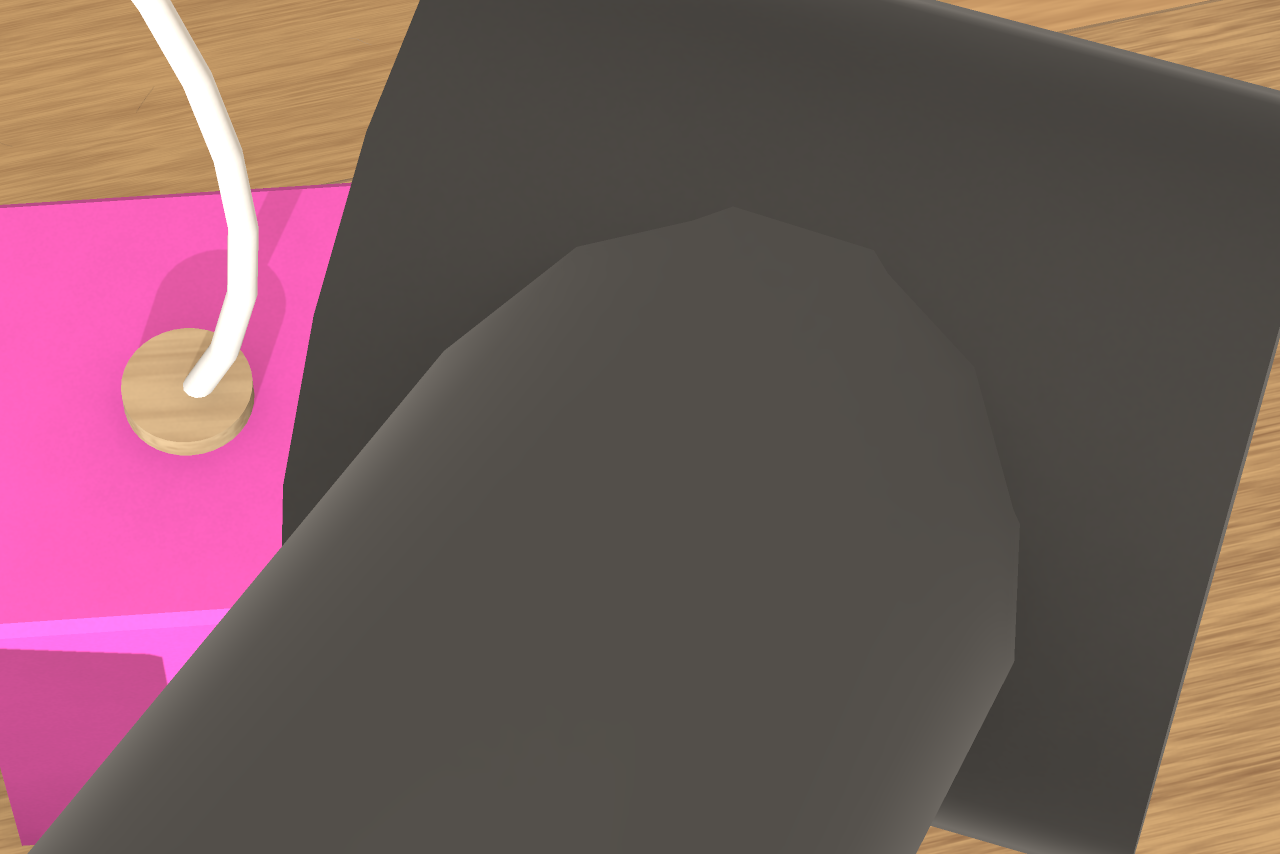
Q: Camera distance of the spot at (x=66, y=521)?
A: The depth is 0.794 m.
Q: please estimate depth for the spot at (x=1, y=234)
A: The camera is 0.823 m from the spot at (x=1, y=234).
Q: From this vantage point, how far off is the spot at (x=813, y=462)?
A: About 0.409 m from the camera.
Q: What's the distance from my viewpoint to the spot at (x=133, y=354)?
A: Somewhere near 0.805 m.
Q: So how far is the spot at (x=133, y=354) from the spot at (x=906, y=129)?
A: Looks like 0.378 m.
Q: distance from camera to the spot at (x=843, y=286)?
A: Looks like 0.432 m.
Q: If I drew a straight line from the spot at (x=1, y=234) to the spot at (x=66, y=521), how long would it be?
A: 0.063 m
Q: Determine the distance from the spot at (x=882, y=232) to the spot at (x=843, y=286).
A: approx 0.011 m
